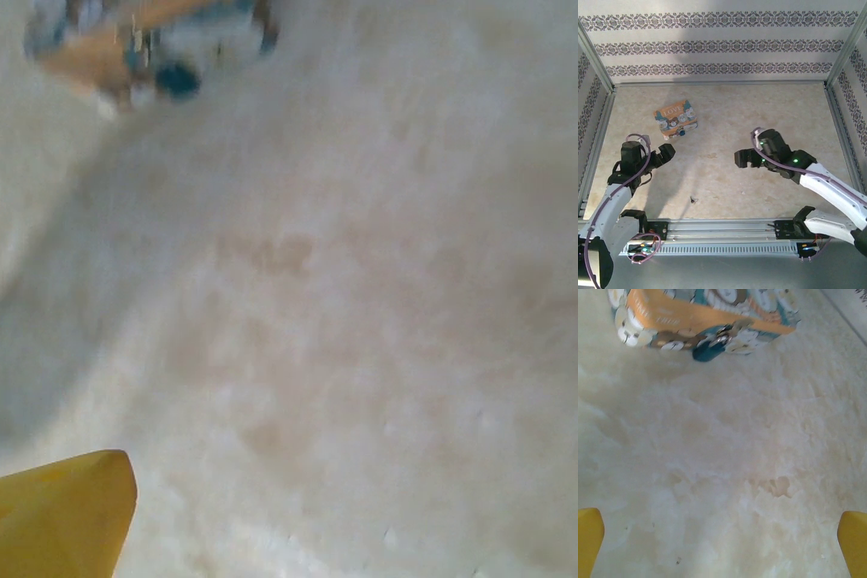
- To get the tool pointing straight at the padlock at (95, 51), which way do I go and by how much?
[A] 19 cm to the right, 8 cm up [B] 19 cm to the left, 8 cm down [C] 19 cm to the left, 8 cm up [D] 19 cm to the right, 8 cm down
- [C] 19 cm to the left, 8 cm up
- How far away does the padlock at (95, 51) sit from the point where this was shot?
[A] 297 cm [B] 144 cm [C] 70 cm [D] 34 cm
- [D] 34 cm
